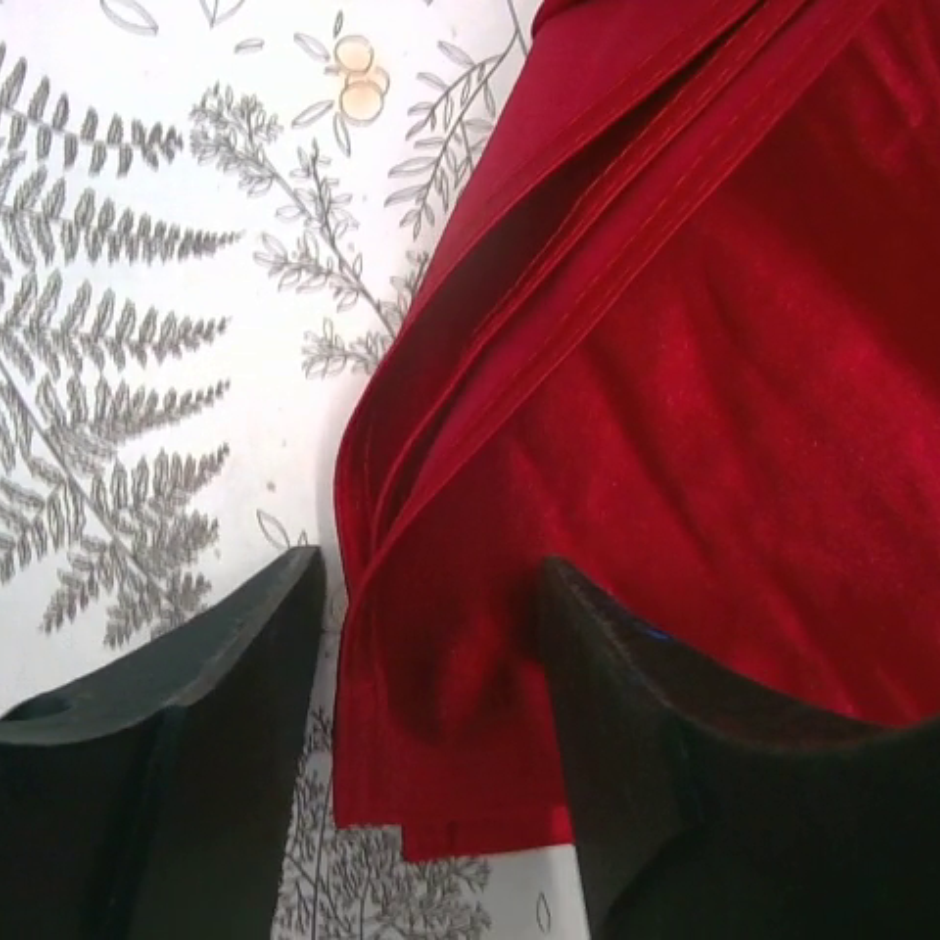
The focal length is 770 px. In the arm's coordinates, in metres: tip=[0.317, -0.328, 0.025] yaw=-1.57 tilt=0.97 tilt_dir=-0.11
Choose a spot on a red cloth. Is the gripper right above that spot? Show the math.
Red cloth: pixel (731, 353)
Going straight down, the gripper lands at: (427, 569)
Error right in the image ≈ 0.064 m
Error up in the image ≈ 0.045 m
Image right, in the arm's axes = (cos(yaw), sin(yaw)) = (cos(-1.57), sin(-1.57)) = (0.001, -1.000)
Image up, in the arm's axes = (-sin(yaw), cos(yaw)) = (1.000, 0.001)
Move = error right × image right + error up × image up = 0.064 × (0.001, -1.000) + 0.045 × (1.000, 0.001) = (0.045, -0.064) m
Target = tip + move = (0.317, -0.328) + (0.045, -0.064) = (0.362, -0.392) m
Distance to move = √(0.045² + (-0.064)²) = 0.078 m
Lined up (within 0.02 m)? 0.078 ≥ 0.02, so no
